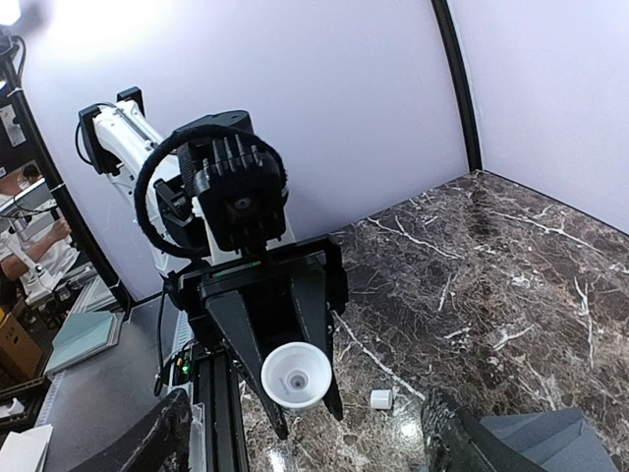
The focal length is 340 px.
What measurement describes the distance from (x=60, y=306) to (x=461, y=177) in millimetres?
1447

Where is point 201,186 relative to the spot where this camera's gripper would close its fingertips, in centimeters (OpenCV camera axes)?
(-4.2, -7.2, 3.6)

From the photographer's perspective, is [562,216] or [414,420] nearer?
[414,420]

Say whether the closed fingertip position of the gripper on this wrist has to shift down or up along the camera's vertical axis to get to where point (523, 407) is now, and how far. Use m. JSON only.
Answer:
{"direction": "down", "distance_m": 0.139}

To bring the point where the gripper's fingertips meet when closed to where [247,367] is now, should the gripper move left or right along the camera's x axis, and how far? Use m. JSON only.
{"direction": "left", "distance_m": 0.028}

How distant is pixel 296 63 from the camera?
663 mm

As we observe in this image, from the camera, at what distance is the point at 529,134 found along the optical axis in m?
0.614

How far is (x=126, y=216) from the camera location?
28.08 inches

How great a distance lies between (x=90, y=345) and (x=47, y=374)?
15.0 cm

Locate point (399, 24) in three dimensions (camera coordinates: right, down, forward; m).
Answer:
(0.226, -0.511, 0.678)

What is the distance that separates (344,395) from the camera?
15.73 inches

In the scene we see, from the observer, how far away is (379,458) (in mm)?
308

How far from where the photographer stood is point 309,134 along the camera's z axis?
728 millimetres

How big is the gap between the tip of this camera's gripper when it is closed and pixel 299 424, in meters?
0.342

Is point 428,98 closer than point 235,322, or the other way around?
point 235,322

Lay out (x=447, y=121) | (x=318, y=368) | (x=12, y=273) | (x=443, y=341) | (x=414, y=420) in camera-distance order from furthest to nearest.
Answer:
(x=12, y=273) > (x=447, y=121) > (x=443, y=341) > (x=414, y=420) > (x=318, y=368)

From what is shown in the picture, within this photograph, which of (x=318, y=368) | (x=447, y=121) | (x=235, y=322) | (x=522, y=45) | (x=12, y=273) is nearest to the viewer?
(x=318, y=368)

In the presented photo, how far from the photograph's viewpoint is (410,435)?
32.0 cm

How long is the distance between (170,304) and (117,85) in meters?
0.507

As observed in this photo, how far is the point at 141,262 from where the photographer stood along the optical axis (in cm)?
76.3

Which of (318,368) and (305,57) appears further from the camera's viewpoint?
(305,57)

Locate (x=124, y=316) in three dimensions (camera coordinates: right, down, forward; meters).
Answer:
(-0.460, 0.201, 0.757)

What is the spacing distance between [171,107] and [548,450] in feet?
2.699

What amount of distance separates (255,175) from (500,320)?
16.75 inches

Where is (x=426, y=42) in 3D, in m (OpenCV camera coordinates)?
(0.302, -0.484, 0.710)

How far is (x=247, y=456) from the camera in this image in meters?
0.356

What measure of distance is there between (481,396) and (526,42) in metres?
0.648
